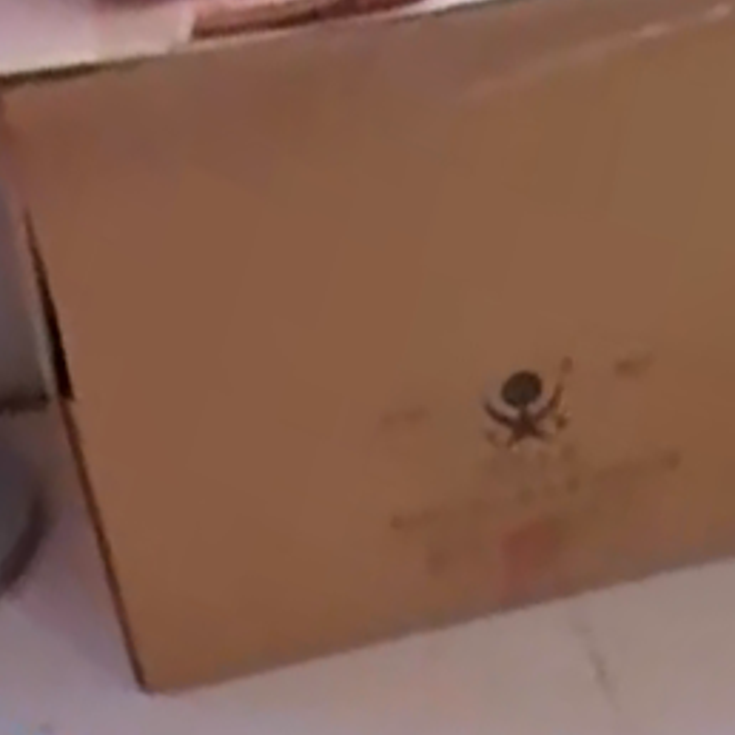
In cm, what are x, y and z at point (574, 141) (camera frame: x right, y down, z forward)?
(16.1, -17.6, 141.1)

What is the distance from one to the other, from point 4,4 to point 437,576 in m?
0.620

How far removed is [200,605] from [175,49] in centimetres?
54.8

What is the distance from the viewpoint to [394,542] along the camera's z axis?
1613mm

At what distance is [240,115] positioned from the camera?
4.363ft

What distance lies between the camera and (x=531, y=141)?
1.394 meters

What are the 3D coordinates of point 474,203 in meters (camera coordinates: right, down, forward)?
(0.083, -0.126, 1.403)

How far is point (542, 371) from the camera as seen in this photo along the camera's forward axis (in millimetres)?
1485

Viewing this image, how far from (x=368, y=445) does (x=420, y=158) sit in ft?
0.931

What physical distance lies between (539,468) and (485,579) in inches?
5.44

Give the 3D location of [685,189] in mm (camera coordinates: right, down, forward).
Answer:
(256, -143, 1455)

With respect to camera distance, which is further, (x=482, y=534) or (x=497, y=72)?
(x=482, y=534)

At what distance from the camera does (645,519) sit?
5.323 feet

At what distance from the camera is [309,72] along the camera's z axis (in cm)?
133.4

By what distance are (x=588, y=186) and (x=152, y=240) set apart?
34.1 cm

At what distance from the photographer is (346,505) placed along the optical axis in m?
1.583

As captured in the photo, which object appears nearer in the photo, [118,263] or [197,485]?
[118,263]

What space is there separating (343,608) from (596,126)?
50.9 centimetres

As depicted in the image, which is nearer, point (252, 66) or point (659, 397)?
point (252, 66)

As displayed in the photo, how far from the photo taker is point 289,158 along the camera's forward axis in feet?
4.469

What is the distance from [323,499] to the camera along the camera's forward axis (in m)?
1.574
